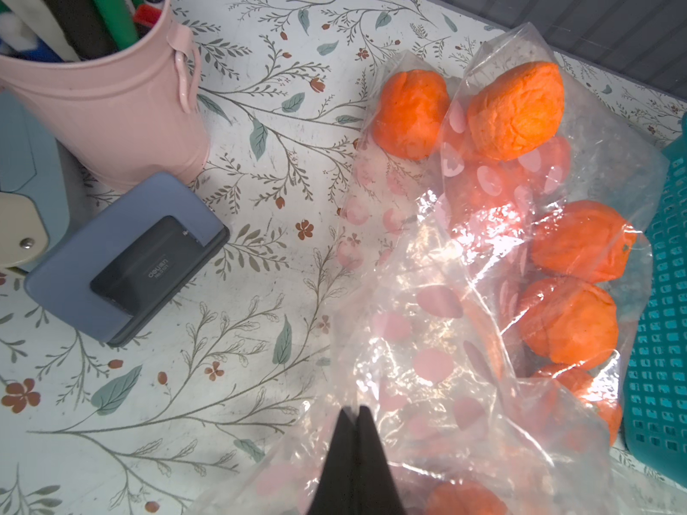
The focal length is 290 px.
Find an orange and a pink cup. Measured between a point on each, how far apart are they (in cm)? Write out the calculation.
Orange: pixel (515, 111), depth ≈ 19.9 cm
Pink cup: pixel (117, 106), depth ≈ 15.1 cm
Gap in the image plane ≈ 23.5 cm
Depth gap = 19.9 - 15.1 = 4.8 cm
Straight-line distance = √(gap in the image plane² + depth gap²) = √(23.5² + 4.8²) = 24.0 cm
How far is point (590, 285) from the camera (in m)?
0.235
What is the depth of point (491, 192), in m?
0.227
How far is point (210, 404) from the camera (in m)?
0.204
